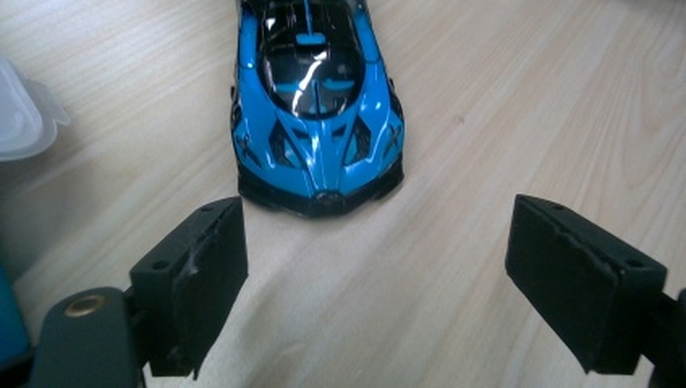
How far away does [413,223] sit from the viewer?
143 mm

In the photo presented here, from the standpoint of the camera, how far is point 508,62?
198mm

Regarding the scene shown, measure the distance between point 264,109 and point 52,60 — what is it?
0.12 metres

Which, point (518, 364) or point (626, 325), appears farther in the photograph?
point (518, 364)

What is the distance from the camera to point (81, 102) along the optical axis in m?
0.16

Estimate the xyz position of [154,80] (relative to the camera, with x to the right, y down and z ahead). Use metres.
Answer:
(-0.092, -0.056, 0.170)

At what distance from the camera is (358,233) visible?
0.14 m

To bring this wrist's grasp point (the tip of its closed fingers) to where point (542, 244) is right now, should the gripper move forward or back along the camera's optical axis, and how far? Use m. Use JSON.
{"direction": "back", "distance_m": 0.034}

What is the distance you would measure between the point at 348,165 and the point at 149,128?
0.307 feet

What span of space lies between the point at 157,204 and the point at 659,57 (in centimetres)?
28.8

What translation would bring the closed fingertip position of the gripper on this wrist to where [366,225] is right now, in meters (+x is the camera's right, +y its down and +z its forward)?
(0.000, 0.005, 0.027)

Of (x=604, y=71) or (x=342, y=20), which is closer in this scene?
(x=342, y=20)

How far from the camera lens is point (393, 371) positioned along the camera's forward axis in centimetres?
11.5

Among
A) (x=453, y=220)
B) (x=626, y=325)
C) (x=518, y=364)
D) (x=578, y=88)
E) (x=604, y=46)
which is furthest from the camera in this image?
(x=604, y=46)

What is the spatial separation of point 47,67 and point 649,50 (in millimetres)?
335

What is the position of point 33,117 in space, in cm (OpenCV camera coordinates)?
(-11.3, -2.8, 12.7)

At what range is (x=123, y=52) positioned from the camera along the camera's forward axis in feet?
0.58

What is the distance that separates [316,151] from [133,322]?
84 mm

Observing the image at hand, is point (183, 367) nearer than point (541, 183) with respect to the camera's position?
Yes

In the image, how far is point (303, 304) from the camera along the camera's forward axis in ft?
0.41

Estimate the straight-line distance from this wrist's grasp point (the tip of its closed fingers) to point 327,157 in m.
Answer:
0.03

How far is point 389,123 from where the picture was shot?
5.36 inches

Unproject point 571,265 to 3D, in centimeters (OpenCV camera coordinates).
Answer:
(4.6, 1.4, 7.0)

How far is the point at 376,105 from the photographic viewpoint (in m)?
0.14

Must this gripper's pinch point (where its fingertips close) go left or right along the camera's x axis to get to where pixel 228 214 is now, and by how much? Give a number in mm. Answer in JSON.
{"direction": "left", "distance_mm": 37}

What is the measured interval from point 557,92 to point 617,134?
0.04 meters

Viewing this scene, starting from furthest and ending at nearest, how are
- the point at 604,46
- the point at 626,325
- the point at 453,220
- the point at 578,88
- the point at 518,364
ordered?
the point at 604,46, the point at 578,88, the point at 453,220, the point at 518,364, the point at 626,325
